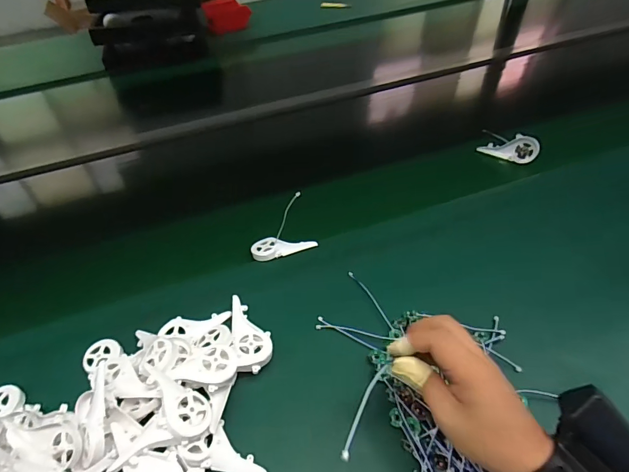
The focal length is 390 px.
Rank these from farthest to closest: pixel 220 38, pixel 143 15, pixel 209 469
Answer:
pixel 220 38 > pixel 143 15 > pixel 209 469

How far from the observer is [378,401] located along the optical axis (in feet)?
1.37

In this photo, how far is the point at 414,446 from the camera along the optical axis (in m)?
0.38

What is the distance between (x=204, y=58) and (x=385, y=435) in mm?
1202

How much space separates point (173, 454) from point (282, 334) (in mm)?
171

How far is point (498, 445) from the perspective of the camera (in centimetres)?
29.7

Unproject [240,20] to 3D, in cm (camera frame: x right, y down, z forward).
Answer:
(-24.5, -70.6, 125.1)

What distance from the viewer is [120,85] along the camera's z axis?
110.9cm

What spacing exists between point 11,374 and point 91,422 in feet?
0.61

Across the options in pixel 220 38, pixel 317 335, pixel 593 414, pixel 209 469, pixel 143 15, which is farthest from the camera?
pixel 220 38

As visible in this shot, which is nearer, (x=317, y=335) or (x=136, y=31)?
(x=317, y=335)

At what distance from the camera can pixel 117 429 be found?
0.37 metres

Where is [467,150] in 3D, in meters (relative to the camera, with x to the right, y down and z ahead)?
(0.292, -0.165, 0.775)

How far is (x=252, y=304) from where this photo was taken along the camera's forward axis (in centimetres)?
49.3

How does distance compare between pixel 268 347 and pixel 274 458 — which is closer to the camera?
pixel 274 458

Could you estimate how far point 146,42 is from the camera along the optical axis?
3.520ft

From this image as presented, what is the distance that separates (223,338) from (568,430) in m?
0.33

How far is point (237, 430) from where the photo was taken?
1.303 feet

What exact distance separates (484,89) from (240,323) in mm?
1691

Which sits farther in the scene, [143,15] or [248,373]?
[143,15]

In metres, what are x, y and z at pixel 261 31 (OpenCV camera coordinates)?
(-0.179, -0.670, 1.260)

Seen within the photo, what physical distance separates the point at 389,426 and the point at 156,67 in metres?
1.16

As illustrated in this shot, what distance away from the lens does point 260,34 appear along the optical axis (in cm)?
125.3
